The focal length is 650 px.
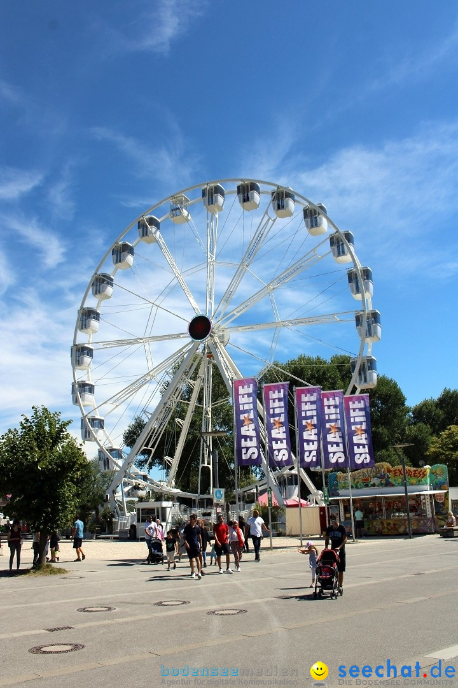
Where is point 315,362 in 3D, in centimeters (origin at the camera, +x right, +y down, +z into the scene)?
(871, 190, 6575)

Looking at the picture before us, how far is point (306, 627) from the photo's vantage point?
9305 millimetres

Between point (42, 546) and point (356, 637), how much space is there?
13711 millimetres

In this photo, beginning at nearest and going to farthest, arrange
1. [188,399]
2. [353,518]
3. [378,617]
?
[378,617]
[353,518]
[188,399]

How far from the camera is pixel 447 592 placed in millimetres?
12492

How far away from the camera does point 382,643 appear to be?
800 centimetres

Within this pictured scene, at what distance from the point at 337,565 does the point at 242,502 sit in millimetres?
34286

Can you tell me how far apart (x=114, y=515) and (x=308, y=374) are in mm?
26457

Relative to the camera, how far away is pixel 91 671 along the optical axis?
7.21m

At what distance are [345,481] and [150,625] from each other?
3029cm

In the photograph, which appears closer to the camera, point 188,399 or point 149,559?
point 149,559

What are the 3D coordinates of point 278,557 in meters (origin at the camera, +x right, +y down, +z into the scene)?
(1.79, 7.75, 23.64)

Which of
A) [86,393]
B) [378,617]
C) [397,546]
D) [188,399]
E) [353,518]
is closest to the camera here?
[378,617]

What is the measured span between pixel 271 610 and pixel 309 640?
276 cm

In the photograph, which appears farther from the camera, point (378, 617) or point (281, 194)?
point (281, 194)

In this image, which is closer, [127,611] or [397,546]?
[127,611]

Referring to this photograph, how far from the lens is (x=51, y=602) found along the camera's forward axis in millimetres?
13109

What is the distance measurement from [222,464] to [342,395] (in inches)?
1410

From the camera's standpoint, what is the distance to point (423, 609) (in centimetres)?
1050

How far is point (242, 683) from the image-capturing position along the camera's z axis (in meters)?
6.55

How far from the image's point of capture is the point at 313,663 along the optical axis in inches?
283

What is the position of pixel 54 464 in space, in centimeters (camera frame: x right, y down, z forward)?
(-521, 360, 1942)

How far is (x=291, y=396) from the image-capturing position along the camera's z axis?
193 feet
